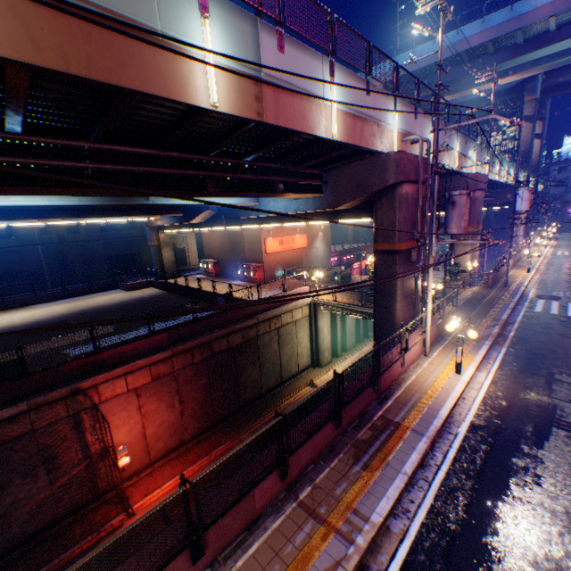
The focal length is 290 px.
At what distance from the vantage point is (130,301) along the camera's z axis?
27000 millimetres

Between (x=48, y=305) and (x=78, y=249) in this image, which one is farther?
(x=78, y=249)

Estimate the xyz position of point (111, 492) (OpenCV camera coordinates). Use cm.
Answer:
(-863, 1026, 1412)

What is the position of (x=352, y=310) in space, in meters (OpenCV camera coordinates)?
(5.04, 1.90, 21.34)

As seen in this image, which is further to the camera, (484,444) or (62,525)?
(62,525)

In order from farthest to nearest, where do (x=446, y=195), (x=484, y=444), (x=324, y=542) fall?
(x=446, y=195) > (x=484, y=444) > (x=324, y=542)

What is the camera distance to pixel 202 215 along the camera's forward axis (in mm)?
25422

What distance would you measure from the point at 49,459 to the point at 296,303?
1616cm

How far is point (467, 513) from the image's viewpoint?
6492 mm

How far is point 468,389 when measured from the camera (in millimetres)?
10914

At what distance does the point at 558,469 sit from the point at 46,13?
14686 millimetres

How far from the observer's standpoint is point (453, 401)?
997cm

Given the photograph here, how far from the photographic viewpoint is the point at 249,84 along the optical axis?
770 centimetres

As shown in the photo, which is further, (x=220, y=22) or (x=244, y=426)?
(x=244, y=426)

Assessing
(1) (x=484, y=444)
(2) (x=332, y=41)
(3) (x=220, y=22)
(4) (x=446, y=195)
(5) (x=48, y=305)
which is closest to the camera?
(3) (x=220, y=22)

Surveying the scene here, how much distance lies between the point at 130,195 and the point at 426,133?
16061 mm

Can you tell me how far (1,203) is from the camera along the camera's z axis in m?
10.8

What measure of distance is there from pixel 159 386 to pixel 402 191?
16.0m

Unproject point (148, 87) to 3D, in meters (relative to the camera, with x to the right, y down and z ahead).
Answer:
(-2.86, -4.13, 5.96)

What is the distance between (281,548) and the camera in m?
5.87

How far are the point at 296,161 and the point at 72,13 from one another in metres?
12.2

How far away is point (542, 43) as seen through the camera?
103 feet

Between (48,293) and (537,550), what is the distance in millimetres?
37508
